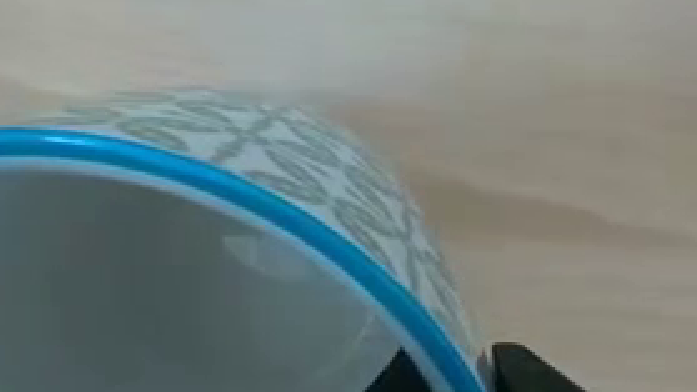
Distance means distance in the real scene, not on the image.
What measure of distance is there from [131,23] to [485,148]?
91 mm

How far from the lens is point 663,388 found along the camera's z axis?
0.181 m

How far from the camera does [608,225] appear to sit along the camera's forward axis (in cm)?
18.3

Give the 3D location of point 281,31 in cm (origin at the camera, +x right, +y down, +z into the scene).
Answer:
(-1.6, -3.9, 19.7)

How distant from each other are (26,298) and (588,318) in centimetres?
12.0

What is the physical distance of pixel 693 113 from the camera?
18.0cm

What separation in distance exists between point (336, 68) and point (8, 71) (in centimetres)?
8.1

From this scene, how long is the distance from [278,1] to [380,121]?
1.50 inches

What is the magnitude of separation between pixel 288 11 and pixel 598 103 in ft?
0.249

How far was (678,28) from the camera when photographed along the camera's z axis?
18.1cm

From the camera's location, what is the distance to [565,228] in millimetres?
185

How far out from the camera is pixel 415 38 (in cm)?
19.1

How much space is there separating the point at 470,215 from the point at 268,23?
6.7cm

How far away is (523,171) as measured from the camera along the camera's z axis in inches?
7.35

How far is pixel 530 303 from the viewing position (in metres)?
0.186

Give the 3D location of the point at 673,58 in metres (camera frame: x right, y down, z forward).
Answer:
(0.074, -0.031, 0.181)

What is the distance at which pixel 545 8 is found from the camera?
18.6 centimetres

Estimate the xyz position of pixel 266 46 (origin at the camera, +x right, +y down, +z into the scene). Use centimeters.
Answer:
(-1.9, -3.6, 19.7)
